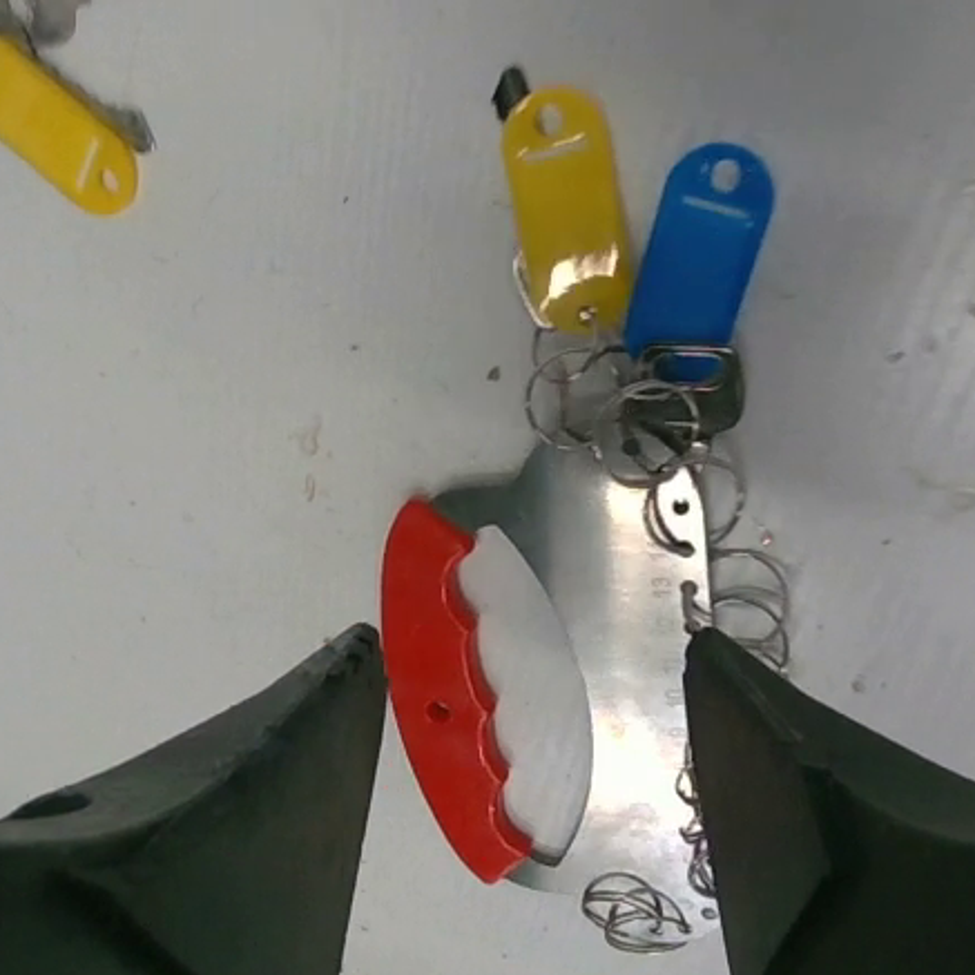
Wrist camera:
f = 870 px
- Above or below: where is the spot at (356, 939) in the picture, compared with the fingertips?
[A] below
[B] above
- A
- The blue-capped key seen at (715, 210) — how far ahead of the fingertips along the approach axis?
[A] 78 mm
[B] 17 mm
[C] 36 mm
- A
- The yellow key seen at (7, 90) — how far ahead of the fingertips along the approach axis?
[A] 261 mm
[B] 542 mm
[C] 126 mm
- C
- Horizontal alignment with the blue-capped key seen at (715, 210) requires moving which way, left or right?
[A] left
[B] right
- B
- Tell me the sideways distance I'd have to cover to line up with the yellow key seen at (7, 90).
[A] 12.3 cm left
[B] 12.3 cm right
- A
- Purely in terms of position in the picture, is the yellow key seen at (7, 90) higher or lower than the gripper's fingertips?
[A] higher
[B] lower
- A
